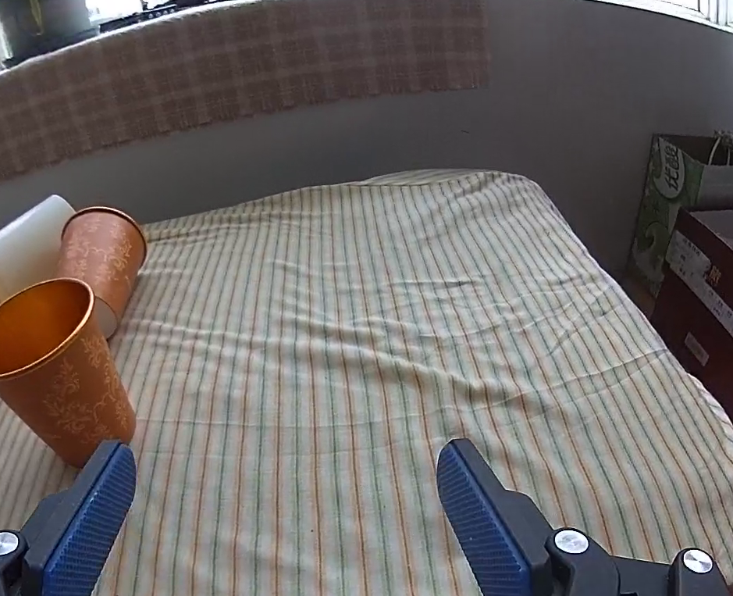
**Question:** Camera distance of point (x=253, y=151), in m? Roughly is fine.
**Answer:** Roughly 0.51 metres.

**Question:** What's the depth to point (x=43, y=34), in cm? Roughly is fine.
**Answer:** It's 44 centimetres away.

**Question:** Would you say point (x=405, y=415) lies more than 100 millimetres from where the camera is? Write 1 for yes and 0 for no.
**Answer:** 1

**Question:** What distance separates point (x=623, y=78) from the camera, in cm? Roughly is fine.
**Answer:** About 54 centimetres.

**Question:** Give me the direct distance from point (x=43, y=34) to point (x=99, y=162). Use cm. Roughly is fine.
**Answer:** I get 21 centimetres.

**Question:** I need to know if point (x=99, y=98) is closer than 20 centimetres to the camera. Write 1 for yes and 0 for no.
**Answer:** 0

